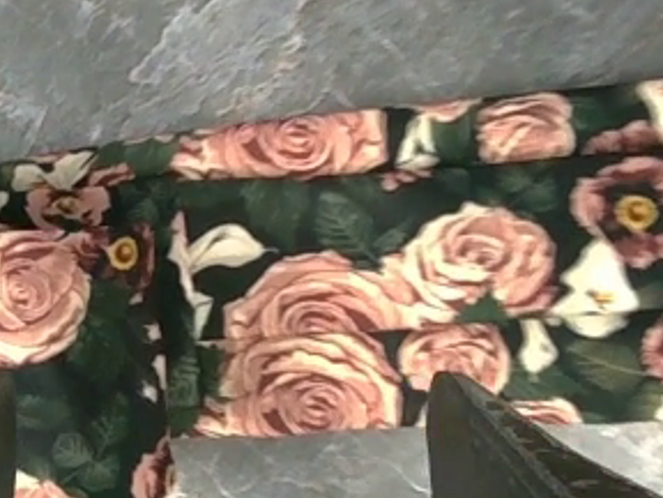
- Report the depth value at pixel (562, 81). Answer in inches.
- 8.5 inches
- Report the depth value at pixel (521, 125). Answer in inches.
- 8.3 inches
- Report the depth value at pixel (146, 381). Answer in inches.
- 7.1 inches
